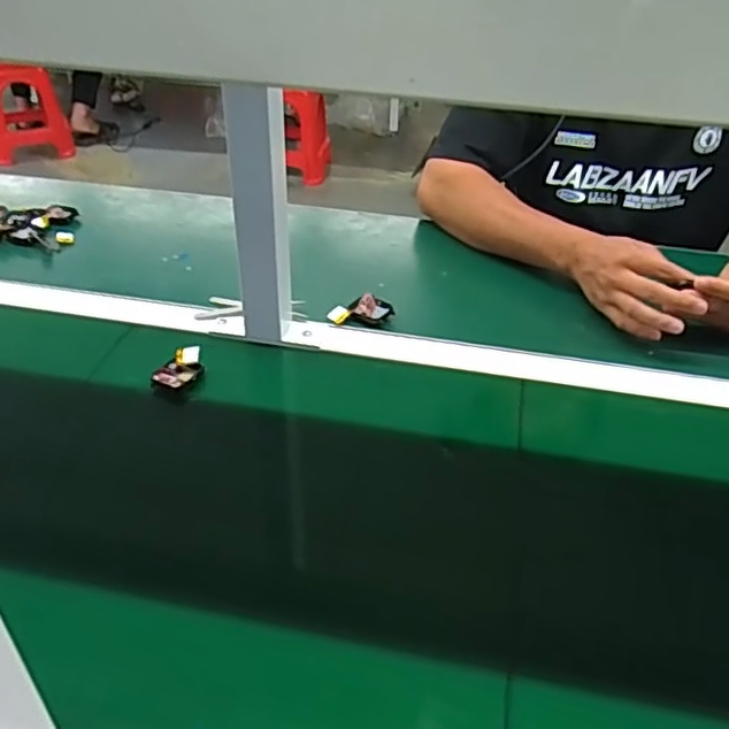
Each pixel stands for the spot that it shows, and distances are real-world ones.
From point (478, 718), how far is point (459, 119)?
716 millimetres

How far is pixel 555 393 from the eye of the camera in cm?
103.0

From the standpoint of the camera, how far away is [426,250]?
2.896ft

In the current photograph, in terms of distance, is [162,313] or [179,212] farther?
[179,212]

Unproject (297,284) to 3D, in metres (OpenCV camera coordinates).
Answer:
(-0.074, -0.088, 0.758)

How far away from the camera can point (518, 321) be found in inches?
30.56

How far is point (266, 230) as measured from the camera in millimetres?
627

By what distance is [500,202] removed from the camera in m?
0.818

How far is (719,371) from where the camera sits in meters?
0.696

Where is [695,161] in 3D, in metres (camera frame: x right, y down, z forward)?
(0.422, -0.259, 0.878)

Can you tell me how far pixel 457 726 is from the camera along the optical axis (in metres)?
0.401

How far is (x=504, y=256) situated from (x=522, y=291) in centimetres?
7.2

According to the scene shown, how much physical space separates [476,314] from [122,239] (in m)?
0.455

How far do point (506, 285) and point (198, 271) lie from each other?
37.0cm

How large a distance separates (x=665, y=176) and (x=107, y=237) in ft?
2.366

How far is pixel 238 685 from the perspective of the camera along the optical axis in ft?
1.334

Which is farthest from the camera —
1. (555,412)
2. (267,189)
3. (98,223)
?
(555,412)

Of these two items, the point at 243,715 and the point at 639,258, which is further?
the point at 639,258

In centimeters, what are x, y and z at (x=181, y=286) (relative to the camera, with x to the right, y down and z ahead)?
(-21.5, -9.1, 80.5)

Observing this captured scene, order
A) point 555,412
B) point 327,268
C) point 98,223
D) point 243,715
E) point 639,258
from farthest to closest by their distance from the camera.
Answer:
point 555,412, point 98,223, point 327,268, point 639,258, point 243,715

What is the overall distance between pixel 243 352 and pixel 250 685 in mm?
352

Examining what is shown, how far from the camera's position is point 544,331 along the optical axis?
75.7 cm

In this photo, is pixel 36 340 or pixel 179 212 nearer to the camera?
pixel 36 340
